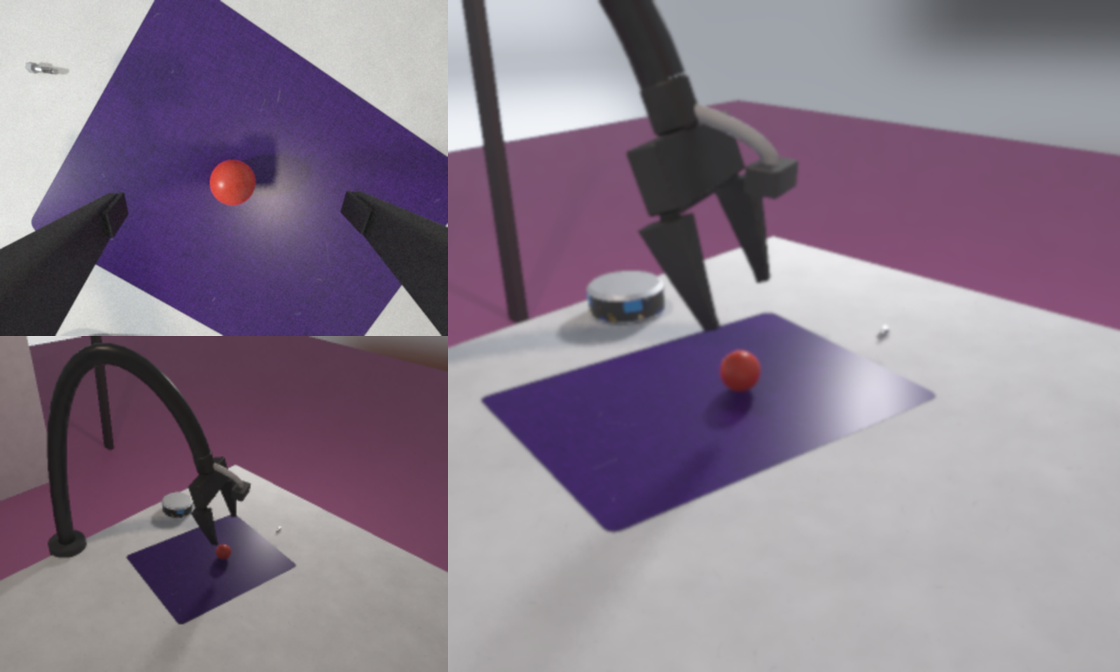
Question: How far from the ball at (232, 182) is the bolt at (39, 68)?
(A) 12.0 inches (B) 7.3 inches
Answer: B

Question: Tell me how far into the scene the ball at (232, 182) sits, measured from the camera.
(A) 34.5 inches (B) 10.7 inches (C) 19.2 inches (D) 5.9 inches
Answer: D

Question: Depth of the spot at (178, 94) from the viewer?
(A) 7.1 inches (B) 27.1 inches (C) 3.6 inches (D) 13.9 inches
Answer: A

